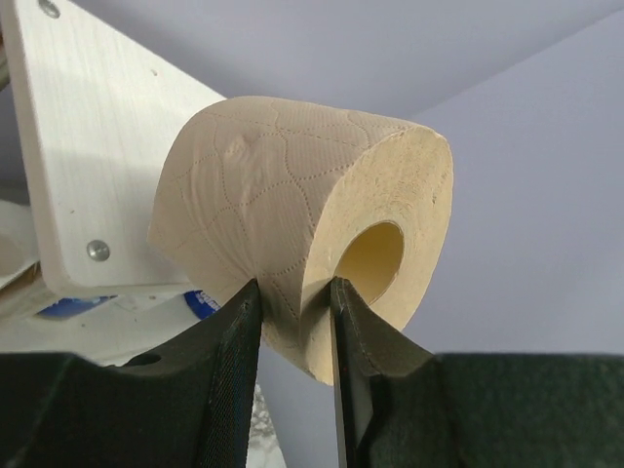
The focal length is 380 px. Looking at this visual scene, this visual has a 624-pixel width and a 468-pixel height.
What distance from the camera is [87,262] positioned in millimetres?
189

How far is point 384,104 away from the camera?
2.092 ft

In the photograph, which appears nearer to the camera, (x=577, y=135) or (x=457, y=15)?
(x=457, y=15)

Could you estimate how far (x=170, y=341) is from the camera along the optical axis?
0.281 ft

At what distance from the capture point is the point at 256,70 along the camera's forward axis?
0.435m

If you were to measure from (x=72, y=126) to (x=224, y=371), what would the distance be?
202 millimetres

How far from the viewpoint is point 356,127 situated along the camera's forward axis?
0.433ft

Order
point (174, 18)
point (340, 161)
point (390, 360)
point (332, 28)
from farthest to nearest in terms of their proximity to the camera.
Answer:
point (332, 28)
point (174, 18)
point (340, 161)
point (390, 360)

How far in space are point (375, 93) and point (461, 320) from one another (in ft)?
1.359

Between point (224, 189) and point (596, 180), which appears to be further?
point (596, 180)

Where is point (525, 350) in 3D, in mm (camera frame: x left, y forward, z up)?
(-350, 633, -186)

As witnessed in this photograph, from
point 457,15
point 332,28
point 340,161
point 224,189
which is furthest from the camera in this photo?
point 457,15

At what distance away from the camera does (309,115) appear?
0.143 m

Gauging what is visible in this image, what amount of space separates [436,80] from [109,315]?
0.603 metres

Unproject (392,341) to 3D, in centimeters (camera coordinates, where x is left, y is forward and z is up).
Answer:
(-1.7, 8.4, -2.3)

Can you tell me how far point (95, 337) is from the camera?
46.7 cm

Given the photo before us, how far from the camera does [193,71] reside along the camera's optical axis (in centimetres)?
39.0

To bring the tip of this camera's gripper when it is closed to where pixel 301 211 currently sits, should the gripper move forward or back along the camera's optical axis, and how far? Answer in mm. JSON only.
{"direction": "back", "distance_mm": 28}

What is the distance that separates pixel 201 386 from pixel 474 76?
0.721m

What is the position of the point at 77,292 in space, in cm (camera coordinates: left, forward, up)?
(11.7, 18.6, -2.6)

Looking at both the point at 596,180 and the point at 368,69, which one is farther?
the point at 596,180

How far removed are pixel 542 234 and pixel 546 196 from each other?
62 millimetres

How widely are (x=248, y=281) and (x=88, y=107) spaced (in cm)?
17.2

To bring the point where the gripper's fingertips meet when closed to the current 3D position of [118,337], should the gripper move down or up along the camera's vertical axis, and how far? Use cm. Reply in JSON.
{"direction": "down", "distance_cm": 11.0}

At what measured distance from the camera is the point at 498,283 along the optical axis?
2.130 feet

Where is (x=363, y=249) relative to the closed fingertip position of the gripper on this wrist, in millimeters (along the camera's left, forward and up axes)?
(-29, 24, 14)

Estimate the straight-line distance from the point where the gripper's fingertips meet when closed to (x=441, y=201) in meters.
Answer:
0.079
